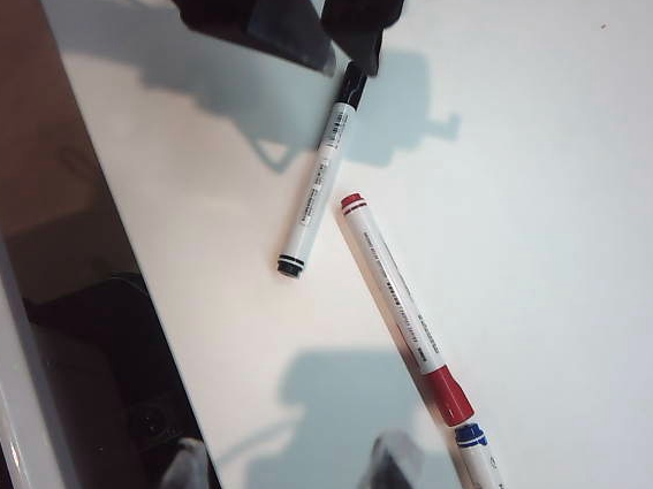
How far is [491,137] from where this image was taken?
34.3cm

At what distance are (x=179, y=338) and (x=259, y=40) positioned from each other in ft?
0.570

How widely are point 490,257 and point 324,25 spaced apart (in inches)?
7.48

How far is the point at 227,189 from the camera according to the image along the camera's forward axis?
327 millimetres

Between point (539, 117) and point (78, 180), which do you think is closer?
point (539, 117)

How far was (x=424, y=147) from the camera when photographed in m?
0.339

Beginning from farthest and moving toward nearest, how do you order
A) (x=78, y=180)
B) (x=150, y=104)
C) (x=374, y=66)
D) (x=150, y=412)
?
(x=78, y=180) → (x=150, y=412) → (x=150, y=104) → (x=374, y=66)

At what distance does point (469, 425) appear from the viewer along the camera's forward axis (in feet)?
0.965

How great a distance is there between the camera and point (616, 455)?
0.993 feet

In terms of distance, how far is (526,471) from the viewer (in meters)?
0.299

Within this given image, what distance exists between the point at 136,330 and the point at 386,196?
2.427ft

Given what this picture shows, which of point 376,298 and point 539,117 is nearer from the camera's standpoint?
point 376,298

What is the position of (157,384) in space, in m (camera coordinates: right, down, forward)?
(-0.292, 0.242, 0.916)

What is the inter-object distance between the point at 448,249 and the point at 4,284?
0.892 feet

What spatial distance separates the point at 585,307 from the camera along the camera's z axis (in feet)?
1.053

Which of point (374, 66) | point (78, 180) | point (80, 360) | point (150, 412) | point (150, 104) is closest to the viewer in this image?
point (374, 66)

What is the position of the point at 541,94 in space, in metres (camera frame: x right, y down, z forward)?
(0.146, -0.101, 0.352)

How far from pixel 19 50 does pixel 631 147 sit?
134.5 cm

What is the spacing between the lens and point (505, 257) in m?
0.325

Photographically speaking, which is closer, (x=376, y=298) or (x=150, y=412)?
(x=376, y=298)

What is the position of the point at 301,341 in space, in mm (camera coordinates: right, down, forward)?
(-15, 57, 309)

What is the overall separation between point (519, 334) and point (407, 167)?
125mm

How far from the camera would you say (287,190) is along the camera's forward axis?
0.329 m
